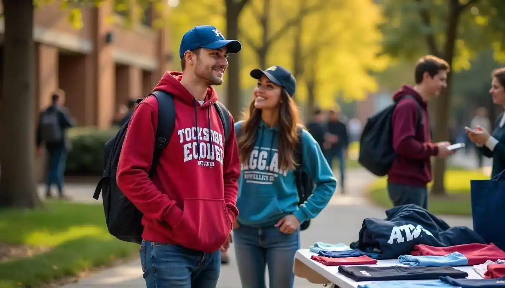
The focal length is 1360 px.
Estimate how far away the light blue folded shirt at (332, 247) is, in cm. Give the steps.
Endpoints: (309, 250), (348, 246)
Physical span ≈ 26.6 cm
Apparent span = √((348 - 309)² + (250 - 246)²) = 39 px
Distance from the camera = focal length × physical span / apparent span = 1360 × 26.6 / 39 = 927.6 cm
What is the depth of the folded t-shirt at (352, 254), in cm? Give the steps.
Endpoints: (318, 252), (379, 254)
Physical span ≈ 38.9 cm
Apparent span = √((379 - 318)² + (254 - 252)²) = 61 px
Distance from the camera = focal length × physical span / apparent span = 1360 × 38.9 / 61 = 867.3 cm
